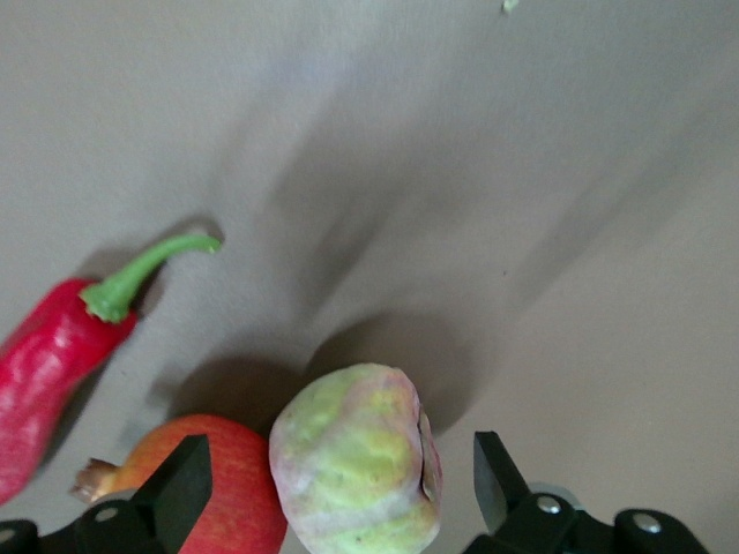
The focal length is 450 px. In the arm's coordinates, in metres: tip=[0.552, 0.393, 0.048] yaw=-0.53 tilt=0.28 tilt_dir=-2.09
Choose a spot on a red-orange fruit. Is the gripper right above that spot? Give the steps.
Red-orange fruit: at (219, 485)
Going straight down, the gripper lands at: (342, 441)
Gap right in the picture ≈ -0.046 m
Gap up in the picture ≈ -0.015 m
Picture right, in the arm's axes = (cos(yaw), sin(yaw)) = (cos(-0.53), sin(-0.53)) = (0.863, -0.506)
Picture up, in the arm's axes = (-sin(yaw), cos(yaw)) = (0.506, 0.863)
Move = gap right * picture right + gap up * picture up = -0.046 * (0.863, -0.506) + (-0.015) * (0.506, 0.863) = (-0.047, 0.010) m
Target = tip + move = (0.552, 0.393) + (-0.047, 0.010) = (0.505, 0.403) m
Length of the move = sqrt((-0.047)^2 + 0.010^2) = 0.048 m
Lined up (within 0.02 m)? 0.048 >= 0.02, so no
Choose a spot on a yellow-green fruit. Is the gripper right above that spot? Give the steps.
Yellow-green fruit: at (352, 462)
Going straight down, the gripper lands at: (342, 441)
Gap right in the picture ≈ 0.004 m
Gap up in the picture ≈ -0.001 m
Picture right, in the arm's axes = (cos(yaw), sin(yaw)) = (cos(-0.53), sin(-0.53)) = (0.863, -0.506)
Picture up, in the arm's axes = (-sin(yaw), cos(yaw)) = (0.506, 0.863)
Move = gap right * picture right + gap up * picture up = 0.004 * (0.863, -0.506) + (-0.001) * (0.506, 0.863) = (0.003, -0.003) m
Target = tip + move = (0.552, 0.393) + (0.003, -0.003) = (0.555, 0.390) m
Length of the move = sqrt(0.003^2 + (-0.003)^2) = 0.004 m
Lined up (within 0.02 m)? 0.004 < 0.02, so yes
